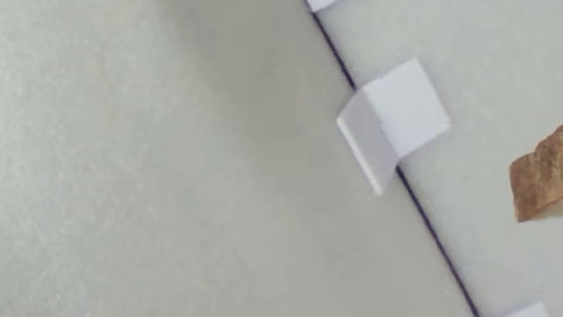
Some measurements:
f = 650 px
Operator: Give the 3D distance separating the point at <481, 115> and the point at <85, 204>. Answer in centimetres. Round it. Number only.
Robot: 36
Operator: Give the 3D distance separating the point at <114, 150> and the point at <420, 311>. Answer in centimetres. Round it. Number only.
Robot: 30
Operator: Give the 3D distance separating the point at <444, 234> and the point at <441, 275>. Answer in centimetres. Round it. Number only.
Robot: 4
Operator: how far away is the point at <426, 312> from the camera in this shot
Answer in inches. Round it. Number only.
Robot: 21
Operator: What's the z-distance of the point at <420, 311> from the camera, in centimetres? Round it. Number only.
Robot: 54
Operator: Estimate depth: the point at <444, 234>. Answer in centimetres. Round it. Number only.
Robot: 59
